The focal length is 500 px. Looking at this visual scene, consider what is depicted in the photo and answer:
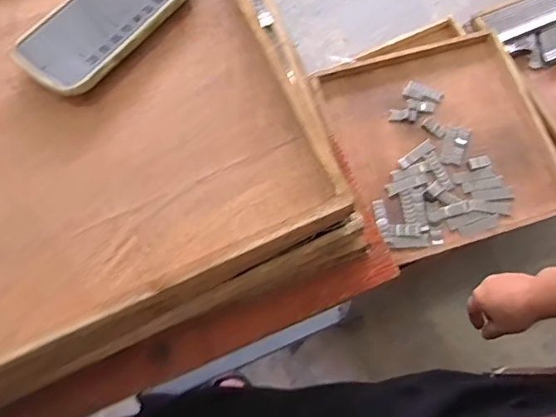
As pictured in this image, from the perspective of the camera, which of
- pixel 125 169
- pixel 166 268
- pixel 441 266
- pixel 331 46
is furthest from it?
pixel 331 46

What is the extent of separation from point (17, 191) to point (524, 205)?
2.691ft

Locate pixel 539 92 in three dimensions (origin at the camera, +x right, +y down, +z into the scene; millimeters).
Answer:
(554, -245, 972)

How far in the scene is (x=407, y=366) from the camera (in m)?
0.97

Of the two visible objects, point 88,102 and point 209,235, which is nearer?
point 209,235

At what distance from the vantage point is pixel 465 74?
95.3 cm

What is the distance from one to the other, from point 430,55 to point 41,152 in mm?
768

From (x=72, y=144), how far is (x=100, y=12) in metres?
0.13

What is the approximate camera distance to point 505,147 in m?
0.92

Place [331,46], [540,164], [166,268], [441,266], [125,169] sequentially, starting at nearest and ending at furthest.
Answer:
[166,268], [125,169], [540,164], [441,266], [331,46]

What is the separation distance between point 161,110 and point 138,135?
3.0cm

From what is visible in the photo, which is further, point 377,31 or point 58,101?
point 377,31

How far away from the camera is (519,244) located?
3.306 ft

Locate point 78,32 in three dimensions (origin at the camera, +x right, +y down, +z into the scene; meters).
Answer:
(-0.179, -0.161, 0.467)

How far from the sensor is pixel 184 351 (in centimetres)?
49.9

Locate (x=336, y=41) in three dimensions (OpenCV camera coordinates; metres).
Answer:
(0.146, -0.418, 1.201)

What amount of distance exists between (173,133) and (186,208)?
0.237 feet

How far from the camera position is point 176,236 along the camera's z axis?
16.52 inches

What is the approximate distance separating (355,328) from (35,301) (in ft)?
2.29

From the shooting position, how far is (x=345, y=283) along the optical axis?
1.699 feet

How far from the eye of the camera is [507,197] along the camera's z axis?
2.894 ft

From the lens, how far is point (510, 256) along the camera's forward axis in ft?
3.32
